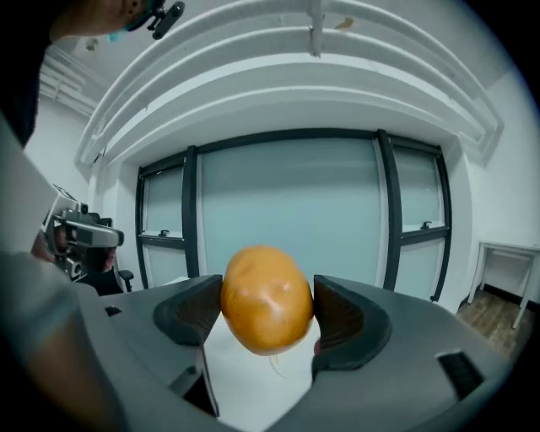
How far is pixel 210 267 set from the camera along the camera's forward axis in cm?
107.9

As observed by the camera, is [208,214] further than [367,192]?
Yes

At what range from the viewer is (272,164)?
1.005 metres

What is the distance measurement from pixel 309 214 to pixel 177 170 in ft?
4.470

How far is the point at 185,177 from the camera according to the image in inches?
40.01

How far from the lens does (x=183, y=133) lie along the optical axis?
0.823m

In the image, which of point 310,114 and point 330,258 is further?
point 330,258

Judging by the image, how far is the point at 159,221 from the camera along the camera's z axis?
1183mm

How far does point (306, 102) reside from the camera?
24.83 inches

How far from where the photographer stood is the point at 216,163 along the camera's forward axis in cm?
108.5

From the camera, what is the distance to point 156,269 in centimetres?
118.1

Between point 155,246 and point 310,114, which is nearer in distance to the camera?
point 310,114

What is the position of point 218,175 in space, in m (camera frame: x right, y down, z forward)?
(-0.457, -0.344, 1.078)

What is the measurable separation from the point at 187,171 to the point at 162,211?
592mm

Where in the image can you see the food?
(267, 298)

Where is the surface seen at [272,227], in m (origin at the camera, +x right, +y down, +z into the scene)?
(0.025, 0.105, 0.994)

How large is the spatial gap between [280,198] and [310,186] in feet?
0.816

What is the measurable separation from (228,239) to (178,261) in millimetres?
664
